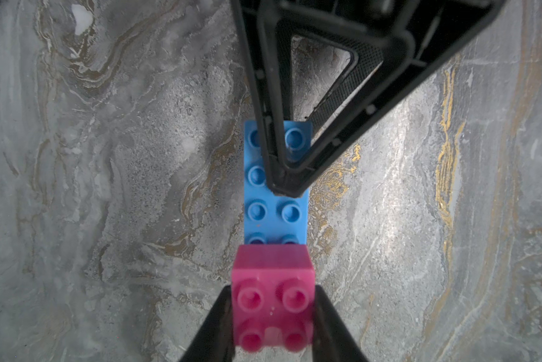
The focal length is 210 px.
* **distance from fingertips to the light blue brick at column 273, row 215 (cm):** 3
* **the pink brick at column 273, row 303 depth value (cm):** 8
